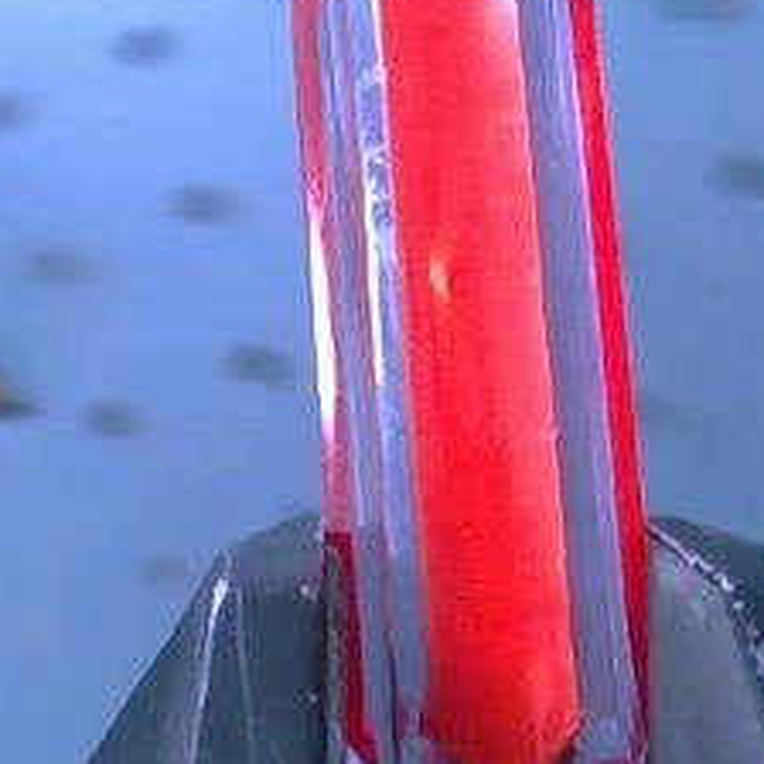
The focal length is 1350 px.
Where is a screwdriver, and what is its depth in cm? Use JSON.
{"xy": [462, 339], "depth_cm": 9.4}
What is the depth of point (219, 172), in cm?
18.4
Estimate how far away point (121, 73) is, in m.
0.185
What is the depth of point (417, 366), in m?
0.094
